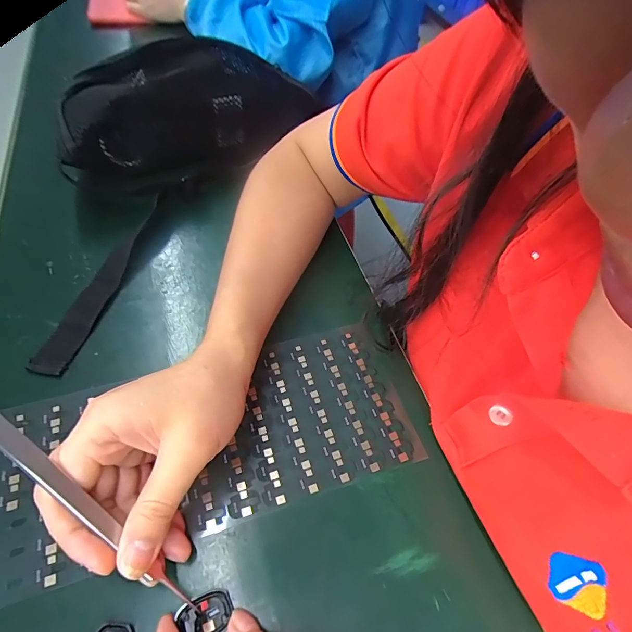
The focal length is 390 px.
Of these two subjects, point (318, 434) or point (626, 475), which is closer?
point (626, 475)

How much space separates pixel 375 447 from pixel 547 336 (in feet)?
0.43

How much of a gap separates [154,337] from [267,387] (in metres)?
0.10

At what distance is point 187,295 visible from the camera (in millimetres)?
324

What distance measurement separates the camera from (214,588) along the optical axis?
8.30 inches

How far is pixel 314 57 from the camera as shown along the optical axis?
1.751 ft

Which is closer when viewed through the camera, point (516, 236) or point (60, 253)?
point (516, 236)

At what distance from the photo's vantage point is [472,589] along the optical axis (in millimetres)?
219

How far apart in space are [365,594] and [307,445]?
3.40 inches

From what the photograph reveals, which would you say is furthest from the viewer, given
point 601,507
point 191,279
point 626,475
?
point 191,279

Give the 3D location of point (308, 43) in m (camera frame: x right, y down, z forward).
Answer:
(-0.010, -0.367, 0.531)

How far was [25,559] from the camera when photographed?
0.688ft

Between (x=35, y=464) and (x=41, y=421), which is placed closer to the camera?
(x=35, y=464)

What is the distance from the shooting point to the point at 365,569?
0.22 meters

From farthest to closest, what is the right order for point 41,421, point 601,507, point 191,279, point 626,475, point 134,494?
point 191,279, point 41,421, point 134,494, point 601,507, point 626,475

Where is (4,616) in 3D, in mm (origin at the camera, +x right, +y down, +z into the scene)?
(-156, 151, 198)

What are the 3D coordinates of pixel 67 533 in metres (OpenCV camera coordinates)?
(-0.110, 0.097, 0.175)

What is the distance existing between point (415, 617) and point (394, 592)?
0.048ft

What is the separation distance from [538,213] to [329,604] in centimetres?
22.2

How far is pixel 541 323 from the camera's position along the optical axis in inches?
7.01

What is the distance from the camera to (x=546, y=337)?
17.9cm

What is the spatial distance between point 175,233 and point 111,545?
26.2 centimetres

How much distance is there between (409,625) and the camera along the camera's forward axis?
0.682ft
